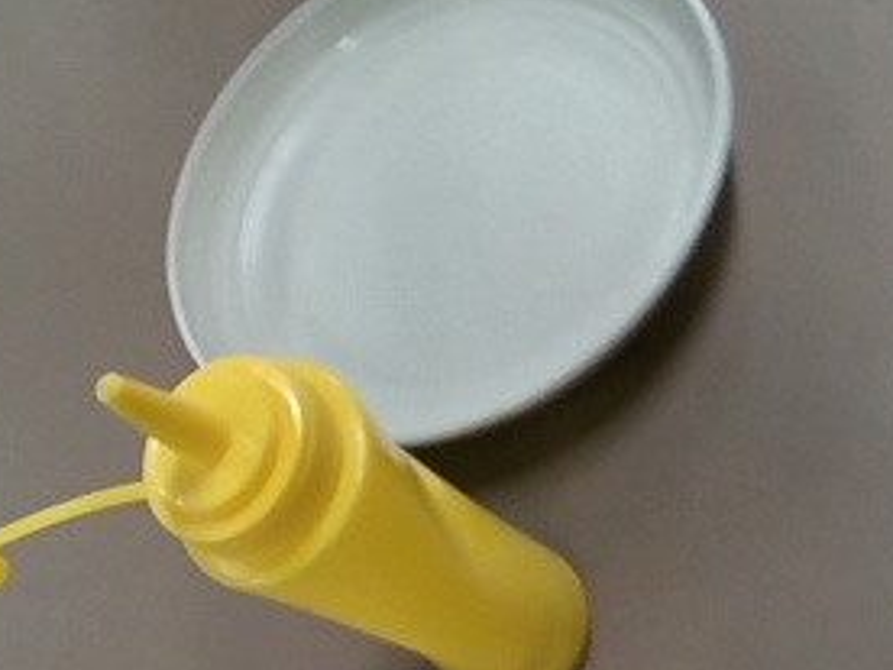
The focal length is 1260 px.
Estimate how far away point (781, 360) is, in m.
0.356
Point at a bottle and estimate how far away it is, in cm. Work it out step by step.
Position in the image: (299, 506)
Edges: (277, 601), (401, 447)
Apparent span = sqrt((401 - 277)**2 + (601 - 447)**2) = 198 px
True span ~ 3.7 cm
Depth = focal length * true span / apparent span = 1260 * 3.7 / 198 = 23.5 cm
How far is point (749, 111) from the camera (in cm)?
39.4
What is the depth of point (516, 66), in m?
0.433
